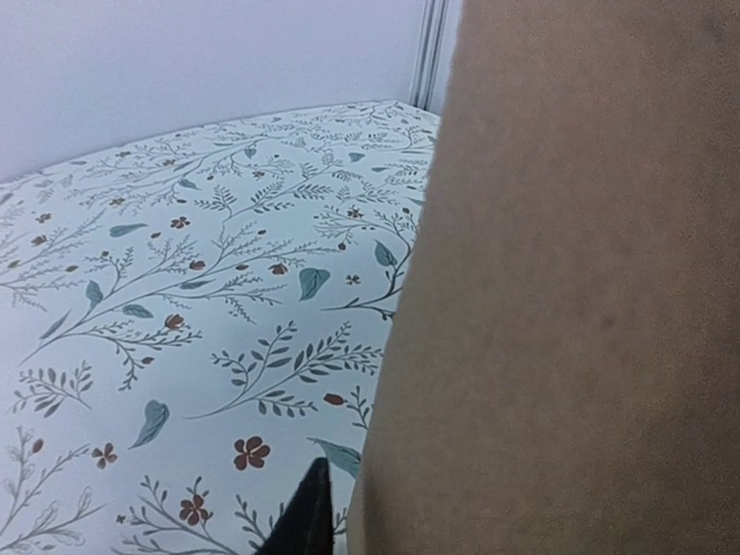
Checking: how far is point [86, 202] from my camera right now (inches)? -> 11.6 inches
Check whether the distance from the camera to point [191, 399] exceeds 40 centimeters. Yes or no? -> no
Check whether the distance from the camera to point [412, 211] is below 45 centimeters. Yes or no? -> yes
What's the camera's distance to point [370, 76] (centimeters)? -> 63.1 centimeters
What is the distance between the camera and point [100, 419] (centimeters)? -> 14.8 centimeters
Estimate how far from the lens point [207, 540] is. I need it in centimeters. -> 11.9 centimeters
